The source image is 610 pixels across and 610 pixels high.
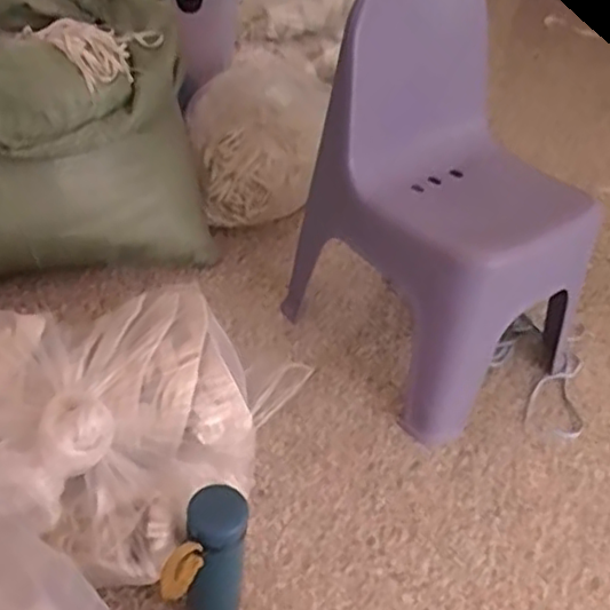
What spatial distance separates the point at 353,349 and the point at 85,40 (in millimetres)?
666

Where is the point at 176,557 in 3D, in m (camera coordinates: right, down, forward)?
(-0.129, 0.255, 0.745)

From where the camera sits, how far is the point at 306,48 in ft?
5.739

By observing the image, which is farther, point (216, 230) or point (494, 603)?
point (216, 230)

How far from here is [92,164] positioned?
1.148m

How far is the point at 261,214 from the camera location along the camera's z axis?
1.383 metres

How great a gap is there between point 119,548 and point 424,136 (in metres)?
0.713

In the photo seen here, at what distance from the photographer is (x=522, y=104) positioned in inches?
78.55

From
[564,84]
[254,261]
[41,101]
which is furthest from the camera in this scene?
[564,84]

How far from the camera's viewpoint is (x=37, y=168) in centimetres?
112.1

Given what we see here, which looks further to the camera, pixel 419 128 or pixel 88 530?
pixel 419 128

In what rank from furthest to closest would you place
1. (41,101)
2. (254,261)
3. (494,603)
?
(254,261) → (41,101) → (494,603)

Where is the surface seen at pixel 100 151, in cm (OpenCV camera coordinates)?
(-32.2, -24.1, 114.8)

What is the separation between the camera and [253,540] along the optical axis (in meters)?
0.976

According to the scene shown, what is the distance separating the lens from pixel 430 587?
3.136 ft

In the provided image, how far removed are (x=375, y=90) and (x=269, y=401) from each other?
1.581 ft

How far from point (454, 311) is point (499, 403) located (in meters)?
0.253

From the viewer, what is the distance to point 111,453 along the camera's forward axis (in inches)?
31.82

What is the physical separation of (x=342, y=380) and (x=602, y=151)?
1041 millimetres

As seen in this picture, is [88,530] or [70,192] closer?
[88,530]

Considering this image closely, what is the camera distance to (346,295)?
1.344m

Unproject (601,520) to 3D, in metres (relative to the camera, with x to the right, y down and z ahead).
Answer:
(0.422, 0.306, 1.055)

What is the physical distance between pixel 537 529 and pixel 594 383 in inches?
12.48
